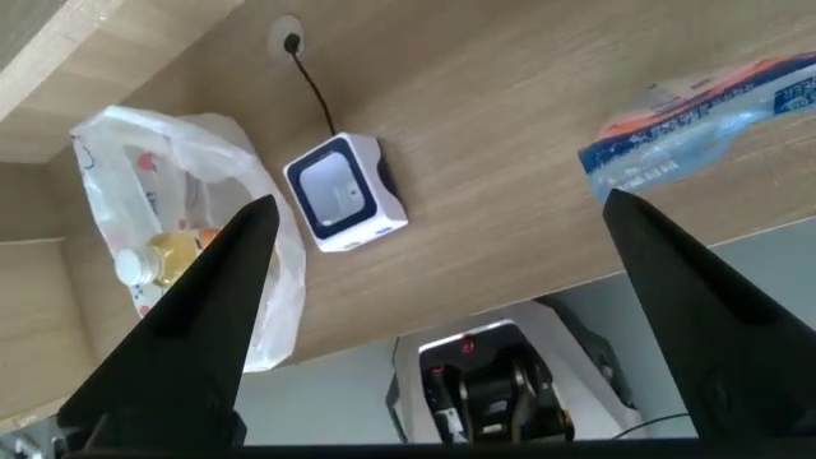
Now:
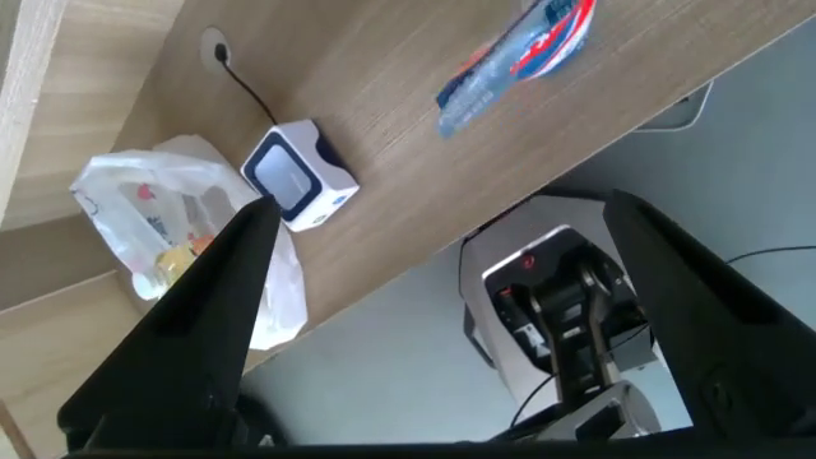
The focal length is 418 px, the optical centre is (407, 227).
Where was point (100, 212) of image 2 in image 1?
[95, 168]
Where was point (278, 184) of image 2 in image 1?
[320, 195]
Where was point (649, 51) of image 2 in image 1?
[764, 171]
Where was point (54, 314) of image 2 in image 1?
out of view
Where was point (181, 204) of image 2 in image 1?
[183, 186]
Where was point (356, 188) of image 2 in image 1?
[404, 222]
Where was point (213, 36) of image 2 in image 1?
[288, 24]
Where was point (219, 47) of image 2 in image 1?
[292, 37]
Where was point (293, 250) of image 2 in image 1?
[304, 270]
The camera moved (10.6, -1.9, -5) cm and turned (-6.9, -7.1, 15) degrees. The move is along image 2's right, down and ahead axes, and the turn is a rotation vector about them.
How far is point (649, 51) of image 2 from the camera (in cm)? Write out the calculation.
Match in image 1: (764, 171)
Lens distortion: small
Corrected for the turn = (764, 171) rotated by (6.9, 7.1, -15) degrees = (842, -6)
Parallax in x = 842 − 649 = 193 px
Pixels from centre = 842 − 407 = 435 px
Depth = (focal length × move right − pixels from centre × move ahead) ÷ parallax = (418 × 10.6 − 435 × (-5)) ÷ 193 = (4430.8 − (-2175)) ÷ 193 = 6605.8 ÷ 193 = 34.2 cm
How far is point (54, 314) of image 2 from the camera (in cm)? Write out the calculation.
Match in image 1: out of view, so can't triangulate
Depth by eye ≈ 78.0 cm
